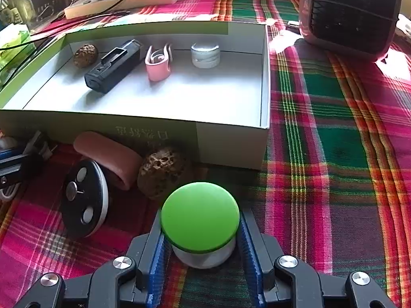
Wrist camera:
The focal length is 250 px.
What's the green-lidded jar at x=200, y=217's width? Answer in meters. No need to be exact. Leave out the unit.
0.03
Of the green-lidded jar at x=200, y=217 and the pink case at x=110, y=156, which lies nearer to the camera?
green-lidded jar
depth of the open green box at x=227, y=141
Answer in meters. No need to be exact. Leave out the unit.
0.13
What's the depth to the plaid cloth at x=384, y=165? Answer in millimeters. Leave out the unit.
143
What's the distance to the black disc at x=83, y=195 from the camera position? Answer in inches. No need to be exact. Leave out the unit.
5
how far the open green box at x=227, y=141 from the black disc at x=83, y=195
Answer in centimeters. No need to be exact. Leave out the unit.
8
